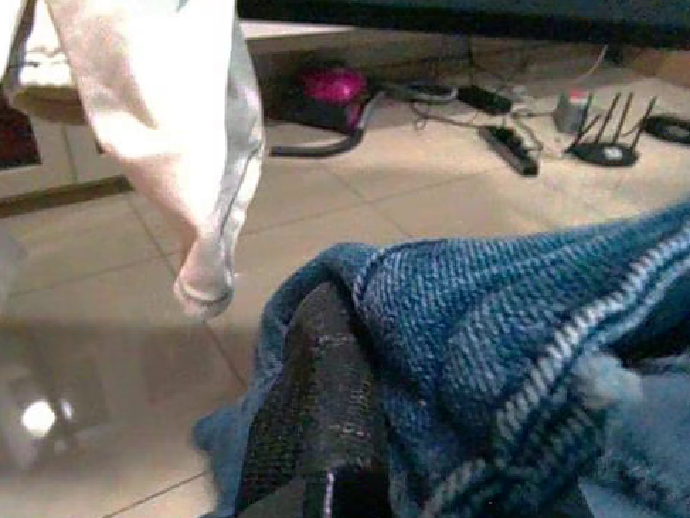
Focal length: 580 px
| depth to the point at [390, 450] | 68 mm |
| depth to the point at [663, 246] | 63 mm |
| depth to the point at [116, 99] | 246 mm |
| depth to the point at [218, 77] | 245 mm |
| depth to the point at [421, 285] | 70 mm |
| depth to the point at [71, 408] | 935 mm |
